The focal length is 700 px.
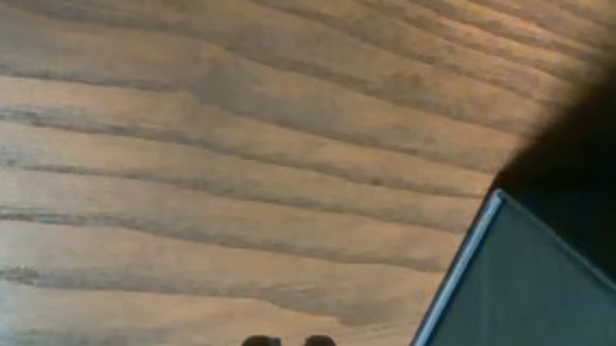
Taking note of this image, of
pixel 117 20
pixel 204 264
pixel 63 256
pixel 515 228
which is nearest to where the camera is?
pixel 117 20

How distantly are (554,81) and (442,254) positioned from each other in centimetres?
6.0

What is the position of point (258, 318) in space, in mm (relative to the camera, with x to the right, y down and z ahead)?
(-13, 38, 188)

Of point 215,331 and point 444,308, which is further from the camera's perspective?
point 444,308

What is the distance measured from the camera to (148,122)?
136mm

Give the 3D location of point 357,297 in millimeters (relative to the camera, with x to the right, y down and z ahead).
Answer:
(14, 35, 204)

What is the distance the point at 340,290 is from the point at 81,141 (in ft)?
0.306

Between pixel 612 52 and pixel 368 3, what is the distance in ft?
0.293

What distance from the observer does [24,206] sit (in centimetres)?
13.4

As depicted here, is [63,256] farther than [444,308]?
No

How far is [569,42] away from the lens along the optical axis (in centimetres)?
18.5

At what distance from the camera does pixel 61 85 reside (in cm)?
12.3

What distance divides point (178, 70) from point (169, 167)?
23mm

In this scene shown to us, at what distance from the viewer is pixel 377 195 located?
0.183 m

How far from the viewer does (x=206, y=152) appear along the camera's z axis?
0.484 ft

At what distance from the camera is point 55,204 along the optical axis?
13.7 centimetres

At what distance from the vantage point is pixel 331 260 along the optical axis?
0.622ft

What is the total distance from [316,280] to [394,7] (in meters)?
0.078

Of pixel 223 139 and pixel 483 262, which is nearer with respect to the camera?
pixel 223 139

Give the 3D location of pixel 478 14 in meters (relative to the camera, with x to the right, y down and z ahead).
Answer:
(0.040, -0.037, 0.163)

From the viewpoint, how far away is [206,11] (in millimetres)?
129

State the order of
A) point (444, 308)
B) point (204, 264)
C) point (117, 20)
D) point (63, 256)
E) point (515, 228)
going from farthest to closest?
point (444, 308) → point (515, 228) → point (204, 264) → point (63, 256) → point (117, 20)

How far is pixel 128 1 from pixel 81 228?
0.050 m
